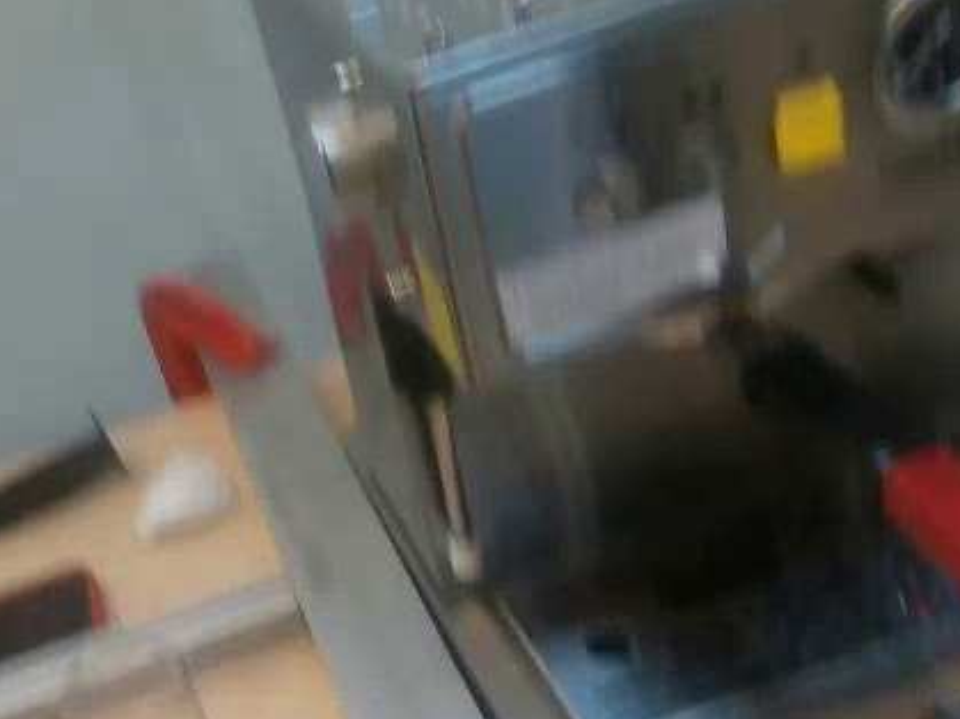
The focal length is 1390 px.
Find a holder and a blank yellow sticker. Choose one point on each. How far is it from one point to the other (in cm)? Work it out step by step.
Holder: pixel (931, 500), depth ≈ 37.5 cm
Blank yellow sticker: pixel (807, 124), depth ≈ 39.1 cm
Gap in the image plane ≈ 10.9 cm
Depth gap = 39.1 − 37.5 = 1.6 cm
Distance = √(gap in the image plane² + depth gap²) = √(10.9² + 1.6²) = 11.0 cm
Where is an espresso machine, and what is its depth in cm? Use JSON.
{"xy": [654, 266], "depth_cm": 40.6}
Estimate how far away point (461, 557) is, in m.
0.570
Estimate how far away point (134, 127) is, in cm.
91.4
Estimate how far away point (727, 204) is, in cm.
40.2
